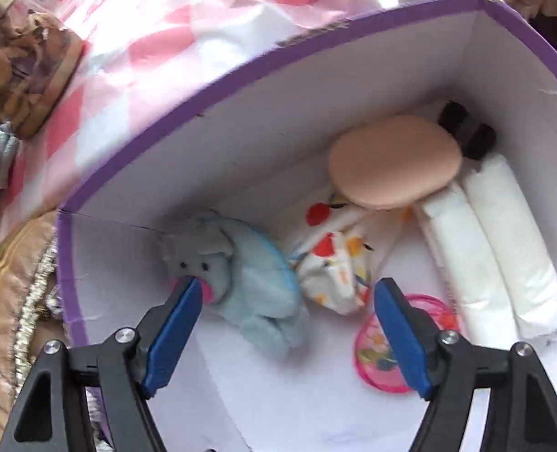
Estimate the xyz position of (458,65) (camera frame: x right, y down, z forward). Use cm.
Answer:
(12.9, -11.3, 14.6)

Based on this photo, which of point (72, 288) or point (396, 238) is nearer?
point (72, 288)

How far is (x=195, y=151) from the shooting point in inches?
6.25

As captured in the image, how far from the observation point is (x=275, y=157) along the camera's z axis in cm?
20.1

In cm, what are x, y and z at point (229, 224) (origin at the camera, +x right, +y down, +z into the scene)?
(-3.6, -0.1, 20.6)

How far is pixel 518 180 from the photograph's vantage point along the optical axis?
146 mm

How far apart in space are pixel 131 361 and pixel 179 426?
0.486ft

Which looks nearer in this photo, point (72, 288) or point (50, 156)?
point (72, 288)

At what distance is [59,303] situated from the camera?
13.3cm

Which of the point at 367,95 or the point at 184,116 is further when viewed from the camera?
the point at 367,95

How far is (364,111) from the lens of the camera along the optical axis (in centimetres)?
18.1

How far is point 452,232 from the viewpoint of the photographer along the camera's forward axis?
6.08 inches

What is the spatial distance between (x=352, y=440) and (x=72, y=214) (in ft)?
0.888

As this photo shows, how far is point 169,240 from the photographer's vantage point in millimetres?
241

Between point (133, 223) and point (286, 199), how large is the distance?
0.128 meters

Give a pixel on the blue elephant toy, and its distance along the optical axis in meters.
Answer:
(239, 281), 0.191 meters

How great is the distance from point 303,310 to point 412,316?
106 millimetres

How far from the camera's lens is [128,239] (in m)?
0.203
